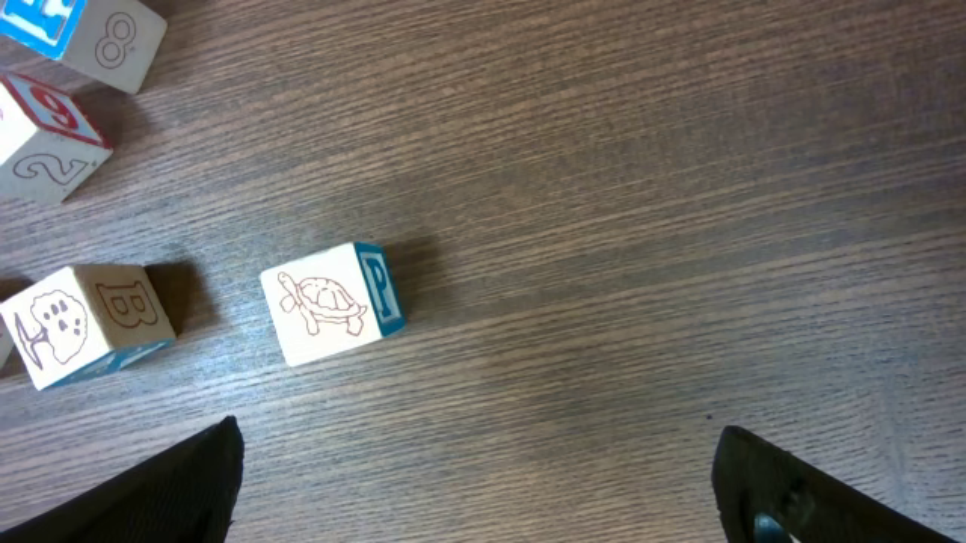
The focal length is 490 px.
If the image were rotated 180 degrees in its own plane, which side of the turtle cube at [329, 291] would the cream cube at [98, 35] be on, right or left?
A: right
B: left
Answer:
A
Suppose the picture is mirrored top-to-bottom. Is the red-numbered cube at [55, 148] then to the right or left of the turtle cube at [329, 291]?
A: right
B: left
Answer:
B
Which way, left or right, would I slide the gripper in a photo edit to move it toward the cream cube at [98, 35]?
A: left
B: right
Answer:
A
